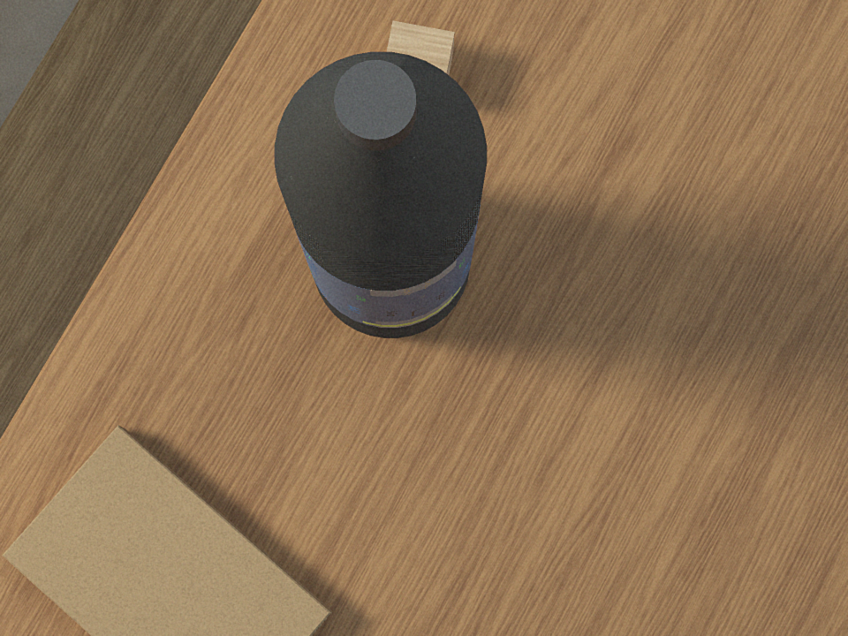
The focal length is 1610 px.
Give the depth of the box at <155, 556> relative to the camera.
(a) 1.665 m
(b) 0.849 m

(b) 0.849 m

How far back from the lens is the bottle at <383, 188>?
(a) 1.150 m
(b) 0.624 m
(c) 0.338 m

(b) 0.624 m

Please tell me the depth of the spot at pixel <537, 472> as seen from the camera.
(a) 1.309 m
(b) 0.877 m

(b) 0.877 m

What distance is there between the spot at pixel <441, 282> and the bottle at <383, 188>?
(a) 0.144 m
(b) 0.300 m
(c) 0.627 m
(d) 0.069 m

(a) 0.144 m

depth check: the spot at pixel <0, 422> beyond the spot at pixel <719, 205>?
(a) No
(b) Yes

(b) Yes

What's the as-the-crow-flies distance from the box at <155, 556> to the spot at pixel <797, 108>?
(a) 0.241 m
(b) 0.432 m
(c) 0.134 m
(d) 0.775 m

(b) 0.432 m

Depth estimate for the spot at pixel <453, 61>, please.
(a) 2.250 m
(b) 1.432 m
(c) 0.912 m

(c) 0.912 m

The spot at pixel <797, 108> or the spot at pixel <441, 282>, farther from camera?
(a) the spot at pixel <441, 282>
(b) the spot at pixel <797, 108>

(b) the spot at pixel <797, 108>

